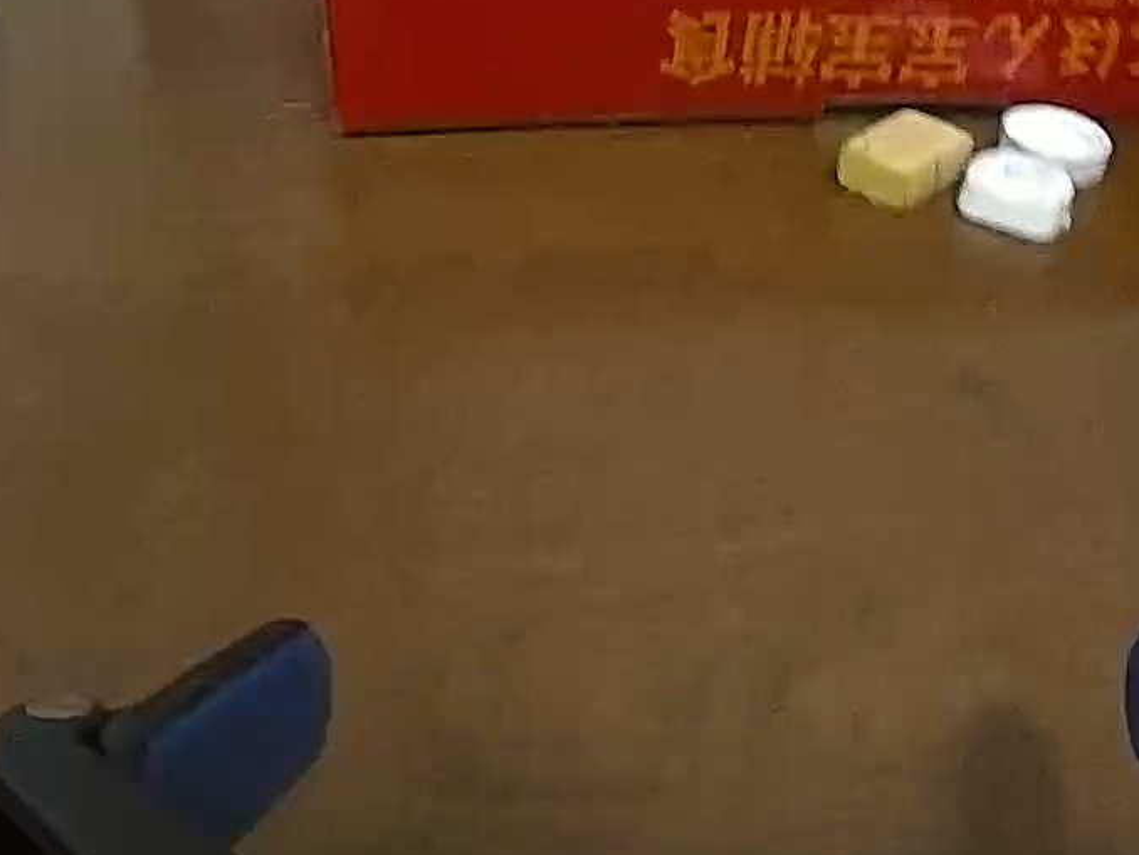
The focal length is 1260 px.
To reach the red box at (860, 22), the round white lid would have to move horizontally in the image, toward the left.
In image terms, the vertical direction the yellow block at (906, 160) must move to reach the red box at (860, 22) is up.
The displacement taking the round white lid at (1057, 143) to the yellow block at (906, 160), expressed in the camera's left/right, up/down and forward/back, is 43 mm to the left, 8 mm down and 18 mm back.
